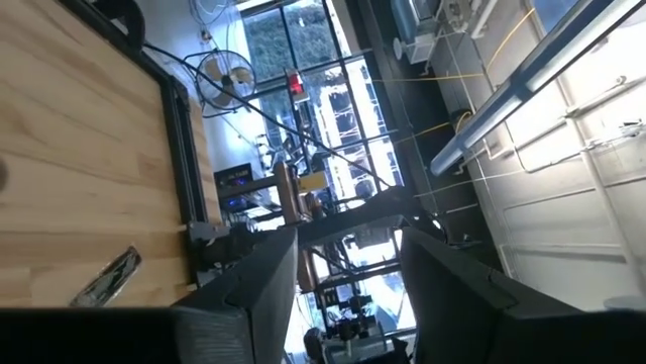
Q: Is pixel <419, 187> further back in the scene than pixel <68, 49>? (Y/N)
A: Y
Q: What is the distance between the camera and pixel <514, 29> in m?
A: 3.18 m
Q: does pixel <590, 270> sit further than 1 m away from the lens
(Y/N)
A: Y
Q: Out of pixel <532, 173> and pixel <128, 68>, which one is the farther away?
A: pixel <532, 173>
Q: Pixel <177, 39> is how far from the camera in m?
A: 3.02 m
